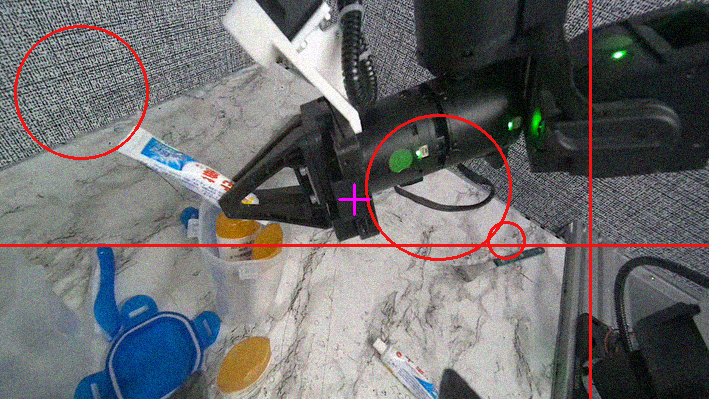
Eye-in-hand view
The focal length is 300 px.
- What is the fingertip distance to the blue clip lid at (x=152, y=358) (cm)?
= 26.3
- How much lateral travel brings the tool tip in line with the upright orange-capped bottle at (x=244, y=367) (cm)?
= left 4.9
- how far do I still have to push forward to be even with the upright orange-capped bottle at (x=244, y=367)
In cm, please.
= 7.2
